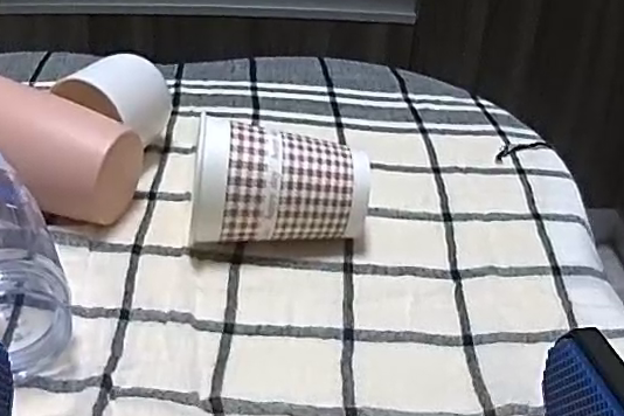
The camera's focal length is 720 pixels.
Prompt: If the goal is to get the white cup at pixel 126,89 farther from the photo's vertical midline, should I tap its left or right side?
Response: right

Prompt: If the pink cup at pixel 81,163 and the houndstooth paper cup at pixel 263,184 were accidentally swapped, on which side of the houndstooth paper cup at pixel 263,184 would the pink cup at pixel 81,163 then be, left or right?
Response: right

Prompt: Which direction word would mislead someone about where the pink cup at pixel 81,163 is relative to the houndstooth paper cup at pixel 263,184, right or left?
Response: right

